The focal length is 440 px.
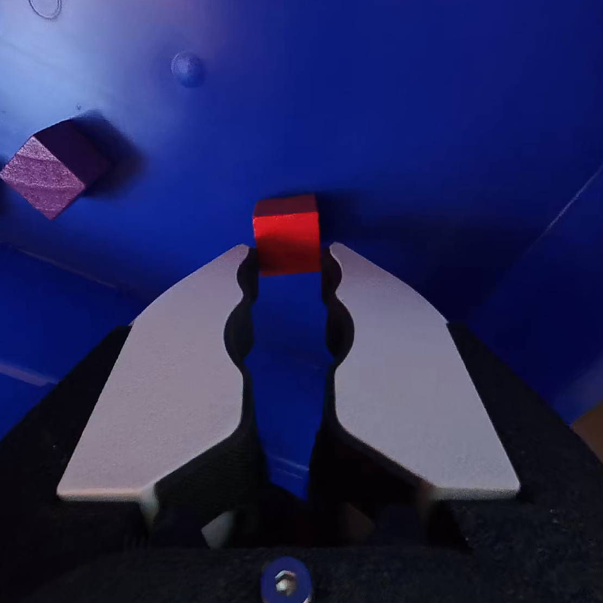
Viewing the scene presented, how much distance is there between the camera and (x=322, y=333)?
187 millimetres

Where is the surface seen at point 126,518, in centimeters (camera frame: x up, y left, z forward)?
(-3.0, 2.5, 6.2)

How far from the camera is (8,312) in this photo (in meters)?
0.15

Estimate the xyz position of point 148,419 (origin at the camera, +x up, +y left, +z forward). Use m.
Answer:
(-0.019, 0.026, 0.075)

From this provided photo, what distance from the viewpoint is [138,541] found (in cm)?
6.4

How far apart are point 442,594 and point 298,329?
13.9cm

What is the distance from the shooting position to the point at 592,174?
142 millimetres

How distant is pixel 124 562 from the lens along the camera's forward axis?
5.3 centimetres

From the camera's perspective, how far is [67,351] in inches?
5.93

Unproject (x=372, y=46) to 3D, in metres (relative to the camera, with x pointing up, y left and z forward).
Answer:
(0.074, -0.020, 0.124)

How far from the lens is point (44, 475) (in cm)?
6.6

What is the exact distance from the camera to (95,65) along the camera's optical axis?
0.426 ft

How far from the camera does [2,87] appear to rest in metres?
0.13

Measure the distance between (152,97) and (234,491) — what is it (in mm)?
119
